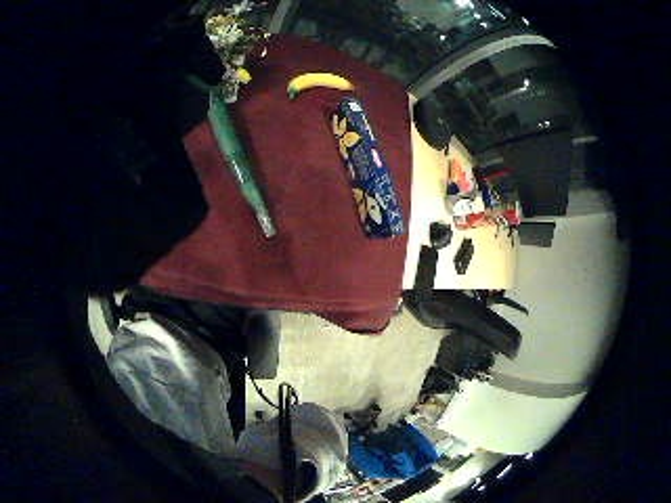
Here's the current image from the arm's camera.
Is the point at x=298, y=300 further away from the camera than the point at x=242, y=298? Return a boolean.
true

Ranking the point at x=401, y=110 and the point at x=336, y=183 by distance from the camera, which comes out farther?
the point at x=401, y=110

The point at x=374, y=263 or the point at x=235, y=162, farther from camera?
the point at x=374, y=263

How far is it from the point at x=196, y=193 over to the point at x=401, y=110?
approx. 50.0 centimeters

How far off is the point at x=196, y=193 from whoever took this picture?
approx. 18.5 centimeters

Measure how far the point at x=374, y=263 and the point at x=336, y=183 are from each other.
approx. 16.3 centimeters

